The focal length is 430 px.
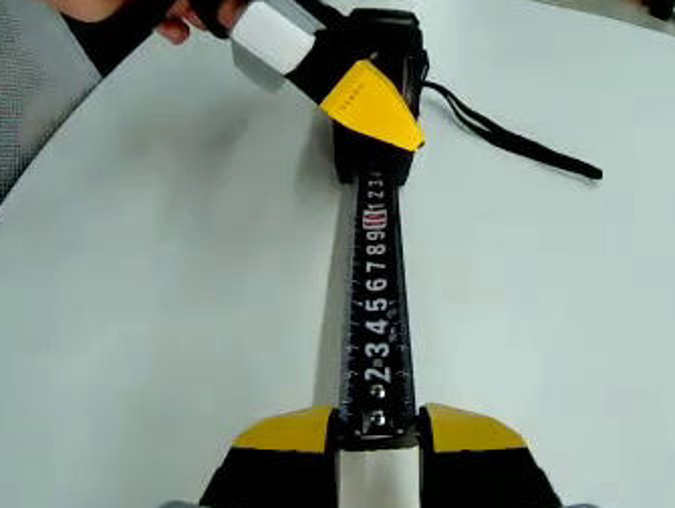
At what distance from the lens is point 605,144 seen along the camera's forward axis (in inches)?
10.57

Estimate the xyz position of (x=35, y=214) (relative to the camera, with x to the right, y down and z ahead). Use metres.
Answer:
(-0.203, -0.019, 0.232)

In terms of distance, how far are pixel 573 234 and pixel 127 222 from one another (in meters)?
0.256

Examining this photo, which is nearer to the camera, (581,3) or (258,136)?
(258,136)

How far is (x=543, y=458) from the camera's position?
14.3 centimetres

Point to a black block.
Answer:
[383,61]

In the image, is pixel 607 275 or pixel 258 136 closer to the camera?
pixel 607 275

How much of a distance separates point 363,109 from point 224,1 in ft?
0.289

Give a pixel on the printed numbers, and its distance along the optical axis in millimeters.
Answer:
[379, 303], 152 millimeters

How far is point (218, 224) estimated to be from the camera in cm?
22.5

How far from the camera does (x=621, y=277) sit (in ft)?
0.641

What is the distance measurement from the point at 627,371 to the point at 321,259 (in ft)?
0.526

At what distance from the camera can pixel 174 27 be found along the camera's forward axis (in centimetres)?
22.1

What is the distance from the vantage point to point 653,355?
164mm

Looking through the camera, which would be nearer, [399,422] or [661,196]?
[399,422]

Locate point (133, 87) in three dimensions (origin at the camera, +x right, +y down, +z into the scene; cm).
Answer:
(-18.5, -14.1, 32.7)

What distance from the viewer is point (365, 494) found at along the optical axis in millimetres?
141

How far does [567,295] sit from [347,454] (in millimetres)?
130

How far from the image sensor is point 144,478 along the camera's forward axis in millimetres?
142
